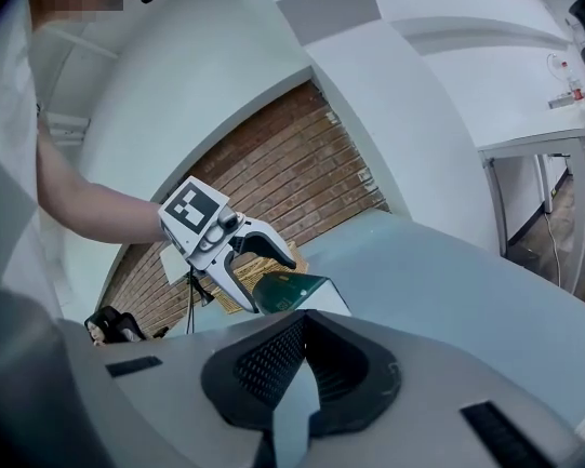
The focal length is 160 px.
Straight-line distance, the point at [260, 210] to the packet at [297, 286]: 668 mm.
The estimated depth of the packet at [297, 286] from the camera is 202 mm.
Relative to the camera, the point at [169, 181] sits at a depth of 764 mm.
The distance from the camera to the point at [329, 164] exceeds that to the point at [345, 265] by 341 mm.
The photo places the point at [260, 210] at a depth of 820 mm.
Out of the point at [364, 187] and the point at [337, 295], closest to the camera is the point at [337, 295].
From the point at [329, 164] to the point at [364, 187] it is 197 mm.
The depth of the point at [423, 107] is 403 mm.
